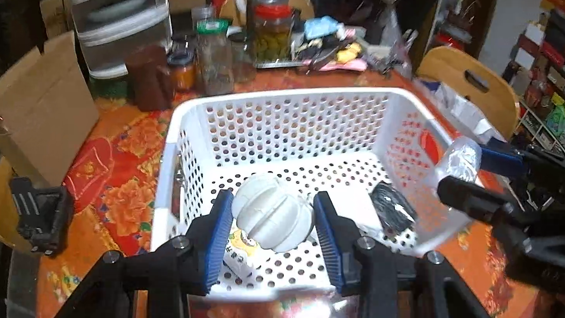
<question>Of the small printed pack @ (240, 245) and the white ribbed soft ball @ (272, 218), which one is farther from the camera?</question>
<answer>The small printed pack</answer>
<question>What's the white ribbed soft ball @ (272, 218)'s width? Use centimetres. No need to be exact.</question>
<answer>4 centimetres</answer>
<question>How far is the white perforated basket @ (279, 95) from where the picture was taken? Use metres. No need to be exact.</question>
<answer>0.28 metres</answer>
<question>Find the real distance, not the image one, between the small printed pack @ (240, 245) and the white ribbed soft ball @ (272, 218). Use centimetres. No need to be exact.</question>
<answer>18 centimetres</answer>
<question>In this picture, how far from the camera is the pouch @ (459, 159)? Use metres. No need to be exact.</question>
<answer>0.13 metres</answer>
